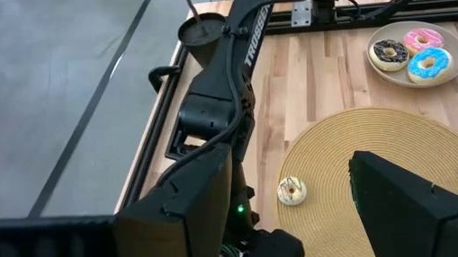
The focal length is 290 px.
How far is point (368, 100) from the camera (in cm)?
60.4
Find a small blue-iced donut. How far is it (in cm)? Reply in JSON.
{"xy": [431, 62], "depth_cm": 57.4}
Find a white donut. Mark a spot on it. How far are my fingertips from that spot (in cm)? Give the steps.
Where the fingertips would meet: at (294, 159), depth: about 11.0 cm
White donut: at (291, 190), depth: about 50.1 cm
Forward = object depth - fingertip depth = 50.1 - 11.0 = 39.1 cm
Right of the fingertips: about 3.3 cm
Down from the fingertips: about 12.2 cm
Total distance = sqrt(forward^2 + right^2 + down^2) = sqrt(39.1^2 + 3.3^2 + 12.2^2) = 41.1 cm
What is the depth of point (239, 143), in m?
0.299
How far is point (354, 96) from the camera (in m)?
0.615
